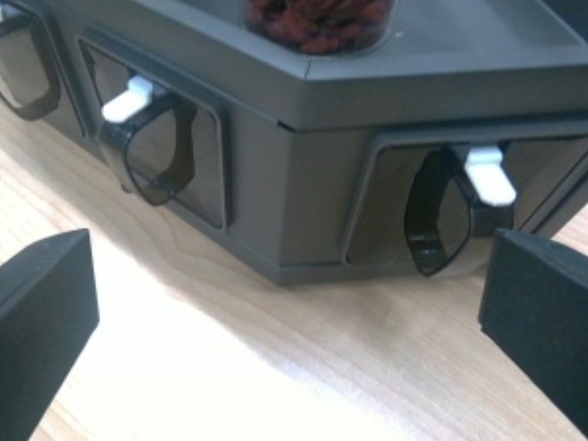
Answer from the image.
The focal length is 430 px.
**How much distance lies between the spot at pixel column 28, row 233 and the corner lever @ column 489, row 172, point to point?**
24.5 cm

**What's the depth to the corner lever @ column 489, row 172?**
15.5 cm

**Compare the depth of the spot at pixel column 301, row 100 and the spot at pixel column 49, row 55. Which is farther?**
The spot at pixel column 49, row 55

